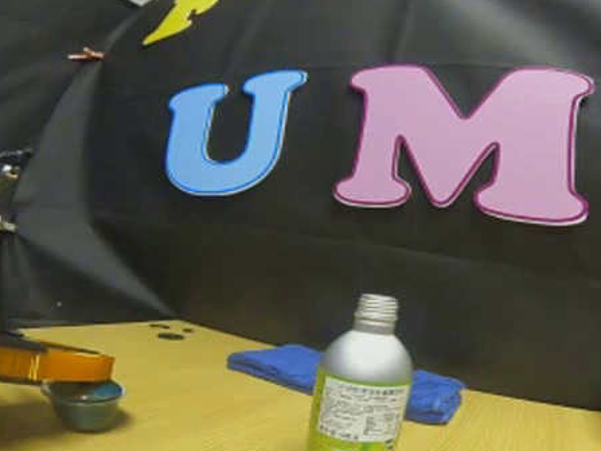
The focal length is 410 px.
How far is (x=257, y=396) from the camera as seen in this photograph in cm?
46.9

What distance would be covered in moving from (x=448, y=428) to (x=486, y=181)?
15.70 inches

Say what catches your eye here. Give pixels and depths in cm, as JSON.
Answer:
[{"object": "teal teacup", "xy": [86, 407], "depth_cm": 28.4}, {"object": "folded blue towel", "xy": [293, 366], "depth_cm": 56.2}]

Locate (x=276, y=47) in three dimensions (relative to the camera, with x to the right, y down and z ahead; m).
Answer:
(-0.060, -0.366, 0.641)

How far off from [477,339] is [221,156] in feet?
1.755

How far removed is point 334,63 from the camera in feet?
2.121

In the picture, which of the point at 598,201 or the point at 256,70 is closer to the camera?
the point at 598,201

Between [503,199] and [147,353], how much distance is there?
617 millimetres

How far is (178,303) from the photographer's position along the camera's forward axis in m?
0.813

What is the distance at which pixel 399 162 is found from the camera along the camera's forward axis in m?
0.626

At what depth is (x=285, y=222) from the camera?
2.259 ft

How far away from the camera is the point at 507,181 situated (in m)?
0.541

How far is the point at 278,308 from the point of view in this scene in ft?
2.341

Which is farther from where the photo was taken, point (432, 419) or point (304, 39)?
point (304, 39)

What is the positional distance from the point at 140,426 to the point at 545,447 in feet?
1.479

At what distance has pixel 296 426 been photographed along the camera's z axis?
38.5cm

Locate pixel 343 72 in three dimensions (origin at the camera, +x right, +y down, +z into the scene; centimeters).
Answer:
(5.7, -30.9, 65.0)
